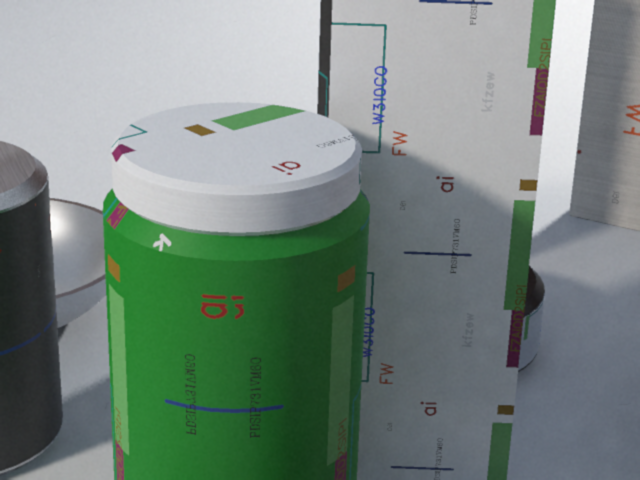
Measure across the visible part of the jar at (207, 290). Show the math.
Actual span ≈ 7.7 cm
Edge pixels: (106, 290), (365, 290)
Apparent span = 365 - 106 = 259 px
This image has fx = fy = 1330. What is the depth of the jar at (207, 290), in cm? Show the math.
Depth = focal length * actual span / apparent span = 1330 * 7.7 / 259 = 39.5 cm
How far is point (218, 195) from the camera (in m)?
0.358
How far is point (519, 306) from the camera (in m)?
0.451
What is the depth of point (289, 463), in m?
0.394
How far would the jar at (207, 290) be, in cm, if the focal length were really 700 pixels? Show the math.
Depth = focal length * actual span / apparent span = 700 * 7.7 / 259 = 20.8 cm
